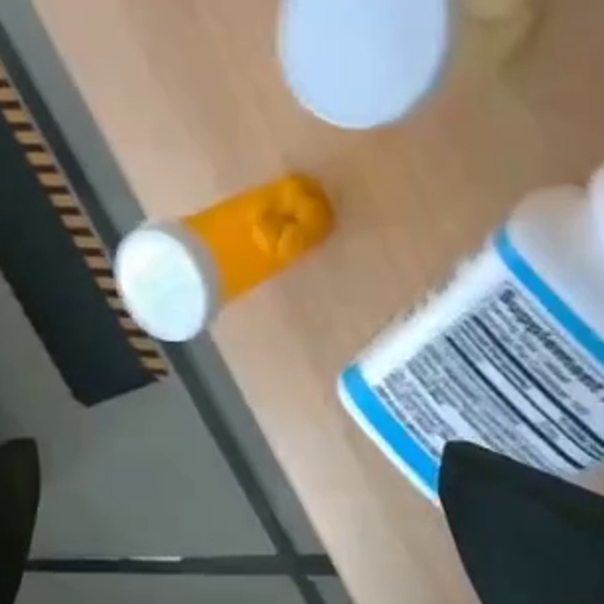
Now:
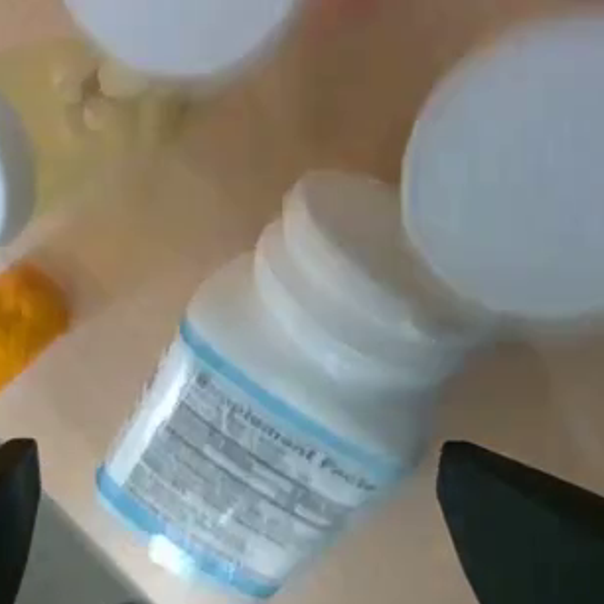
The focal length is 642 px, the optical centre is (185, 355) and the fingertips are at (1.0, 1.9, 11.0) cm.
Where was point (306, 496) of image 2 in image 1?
[574, 428]
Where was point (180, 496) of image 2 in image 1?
[434, 406]
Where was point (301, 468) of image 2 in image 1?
[580, 399]
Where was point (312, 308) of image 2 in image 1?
out of view
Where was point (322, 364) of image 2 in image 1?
out of view
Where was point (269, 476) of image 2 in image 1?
[541, 402]
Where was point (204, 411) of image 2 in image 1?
[494, 326]
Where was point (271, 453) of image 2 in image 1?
[553, 378]
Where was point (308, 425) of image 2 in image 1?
out of view
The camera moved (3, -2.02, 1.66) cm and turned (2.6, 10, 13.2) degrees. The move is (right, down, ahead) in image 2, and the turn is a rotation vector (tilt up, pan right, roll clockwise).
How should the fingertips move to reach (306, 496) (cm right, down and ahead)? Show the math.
Match in image 1: (574, 428)
Lens distortion: small
Without the rotation = (574, 428) rotated by (-2.6, -10, -13.2) degrees = (445, 379)
Shift in x = 445 - 306 = 139 px
Pixels from centre = 445 - 185 = 260 px
Depth = (focal length * move right - pixels from centre * move ahead) / shift = (642 * 3 - 260 * 1.66) / 139 = (1926 - 431.6) / 139 = 1494.4 / 139 = 10.8 cm
Right of the camera = (x - centre x) * depth / focal length = (306 - 185) * 10.8 / 642 = 2.0 cm
Down from the camera = (y - centre y) * depth / focal length = (496 - 355) * 10.8 / 642 = 2.4 cm
From the fingertips = (right, down, depth) - fingertips = (2.0, 2.4, 10.8) - (1.0, 1.9, 11.0) = (1.0, 0.5, -0.2) cm
Between the fingers? yes
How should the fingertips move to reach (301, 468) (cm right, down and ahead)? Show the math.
Match in image 1: (580, 399)
Lens distortion: small
Without the rotation = (580, 399) rotated by (-2.6, -10, -13.2) degrees = (443, 351)
Shift in x = 443 - 301 = 142 px
Pixels from centre = 443 - 185 = 258 px
Depth = (focal length * move right - pixels from centre * move ahead) / shift = (642 * 3 - 258 * 1.66) / 142 = (1926 - 428.28) / 142 = 1497.72 / 142 = 10.5 cm
Right of the camera = (x - centre x) * depth / focal length = (301 - 185) * 10.5 / 642 = 1.9 cm
Down from the camera = (y - centre y) * depth / focal length = (468 - 355) * 10.5 / 642 = 1.8 cm
From the fingertips = (right, down, depth) - fingertips = (1.9, 1.8, 10.5) - (1.0, 1.9, 11.0) = (0.9, -0.1, -0.5) cm
Between the fingers? yes
